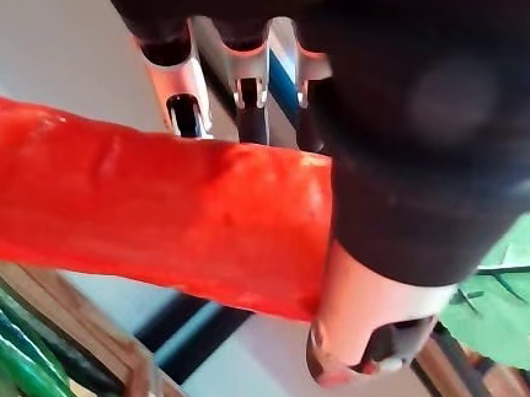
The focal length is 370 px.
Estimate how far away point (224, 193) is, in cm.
11.6
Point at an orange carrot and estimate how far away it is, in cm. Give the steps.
Position in the image: (110, 200)
Endpoints: (87, 273), (115, 124)
Apparent size = sqrt((115 - 87)**2 + (273 - 124)**2) = 152 px
Physical size ~ 5.0 cm
Depth = focal length * physical size / apparent size = 370 * 5.0 / 152 = 12.2 cm
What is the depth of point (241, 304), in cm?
11.8
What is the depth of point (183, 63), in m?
0.131
